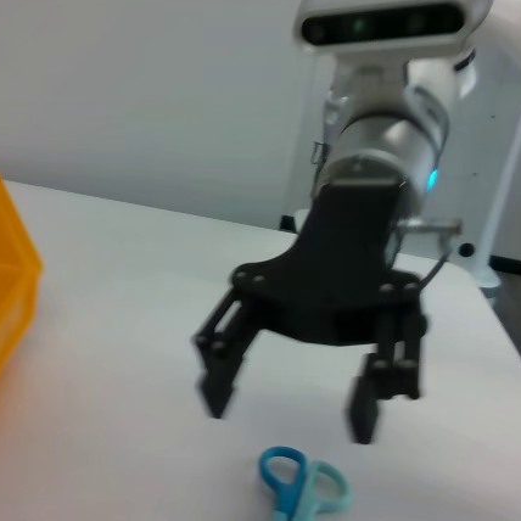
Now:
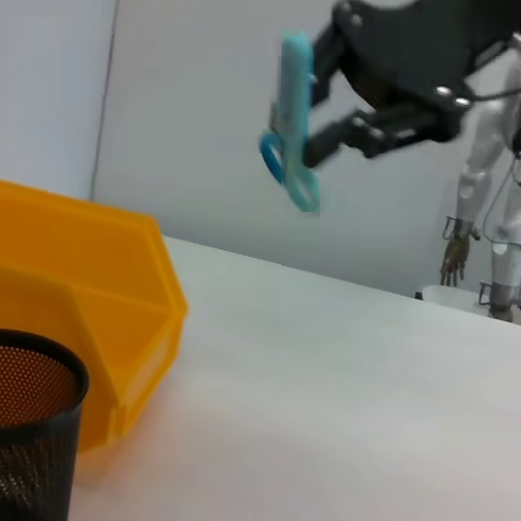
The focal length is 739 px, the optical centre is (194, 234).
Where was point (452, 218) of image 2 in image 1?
[319, 143]
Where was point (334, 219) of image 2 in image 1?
[196, 158]
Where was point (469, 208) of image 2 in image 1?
[333, 136]
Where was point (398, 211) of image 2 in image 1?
[258, 147]
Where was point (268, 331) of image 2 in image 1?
[132, 278]
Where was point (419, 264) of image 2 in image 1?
[280, 198]
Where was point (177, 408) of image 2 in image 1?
[36, 368]
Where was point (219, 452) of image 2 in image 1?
[81, 409]
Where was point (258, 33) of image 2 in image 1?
out of view
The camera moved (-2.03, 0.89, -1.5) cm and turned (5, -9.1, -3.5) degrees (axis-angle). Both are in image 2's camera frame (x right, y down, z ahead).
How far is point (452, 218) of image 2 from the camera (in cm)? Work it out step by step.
Match in image 1: (319, 143)
Lens distortion: small
Without the rotation = (319, 143) rotated by (-5, 9.1, 3.5) degrees = (446, 217)
Disparity in x = 446 − 452 = -6 px, too small to triangulate
Depth by eye ≈ 236.7 cm
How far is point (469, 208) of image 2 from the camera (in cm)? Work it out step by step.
Match in image 1: (333, 136)
Lens distortion: small
Without the rotation = (333, 136) rotated by (-5, 9.1, 3.5) degrees = (462, 211)
Disparity in x = 462 − 469 = -7 px, too small to triangulate
Depth by eye ≈ 232.7 cm
